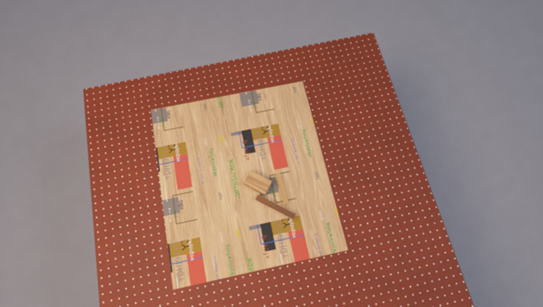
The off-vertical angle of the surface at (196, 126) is 90°.
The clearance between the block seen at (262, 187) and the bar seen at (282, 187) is 1 cm.
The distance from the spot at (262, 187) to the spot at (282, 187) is 4 cm.
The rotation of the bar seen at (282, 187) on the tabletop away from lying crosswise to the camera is 75°.
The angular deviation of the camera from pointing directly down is 17°.
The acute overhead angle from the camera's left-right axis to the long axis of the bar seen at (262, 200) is 27°.
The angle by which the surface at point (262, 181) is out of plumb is 90°.
